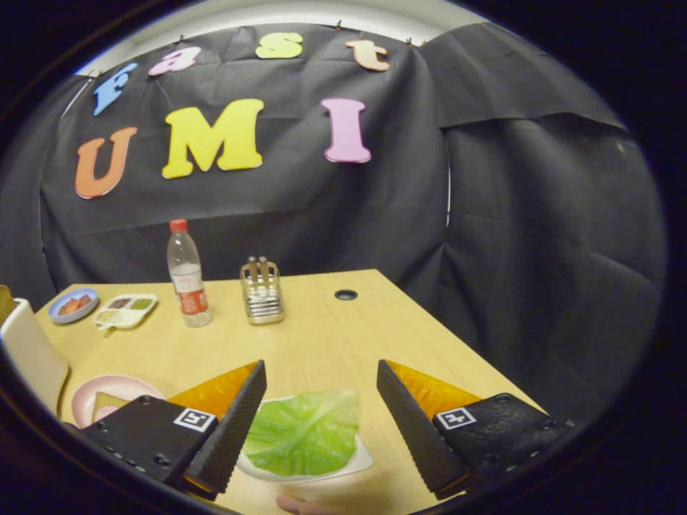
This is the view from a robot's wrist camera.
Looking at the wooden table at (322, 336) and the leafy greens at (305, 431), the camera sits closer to the leafy greens.
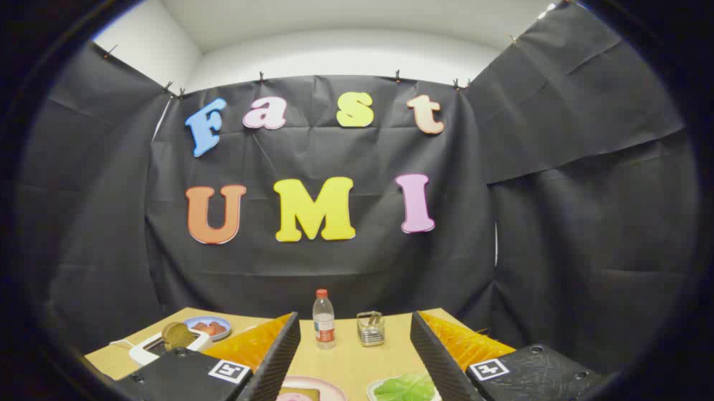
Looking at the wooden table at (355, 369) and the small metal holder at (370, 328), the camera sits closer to the wooden table.
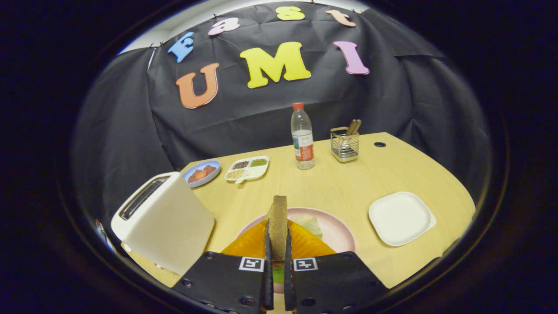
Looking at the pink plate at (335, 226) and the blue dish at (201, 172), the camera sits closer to the pink plate.
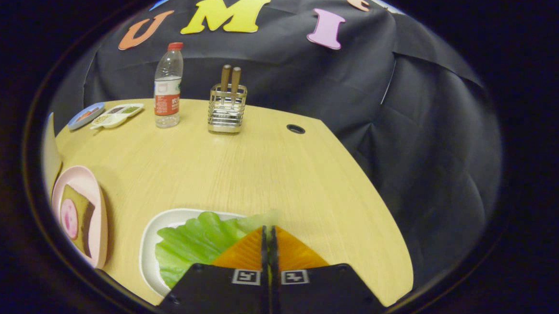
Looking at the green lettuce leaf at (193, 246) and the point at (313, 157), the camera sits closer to the green lettuce leaf at (193, 246).
